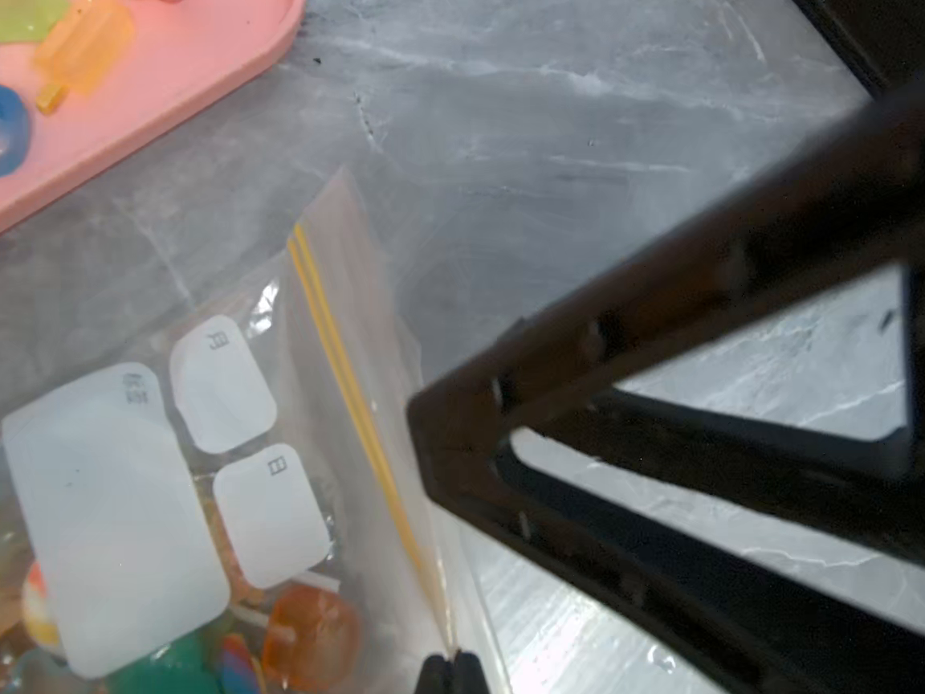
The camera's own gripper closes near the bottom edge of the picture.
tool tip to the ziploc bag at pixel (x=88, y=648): 6.6 centimetres
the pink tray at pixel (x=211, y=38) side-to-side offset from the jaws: 7.0 centimetres left
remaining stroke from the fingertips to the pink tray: 11.7 centimetres
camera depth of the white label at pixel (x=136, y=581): 10.2 centimetres
